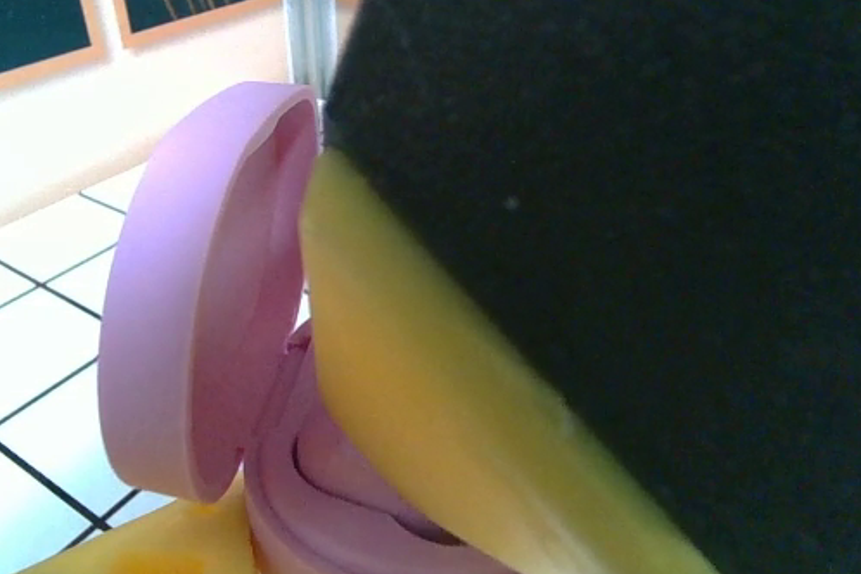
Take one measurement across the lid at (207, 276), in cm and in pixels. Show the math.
Actual size ~ 4.3 cm
Endpoints: (158, 490), (252, 84)
Apparent size = sqrt((252 - 158)**2 + (490 - 84)**2) = 417 px
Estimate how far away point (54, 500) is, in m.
0.334
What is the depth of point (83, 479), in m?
0.344
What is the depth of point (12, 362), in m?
0.416
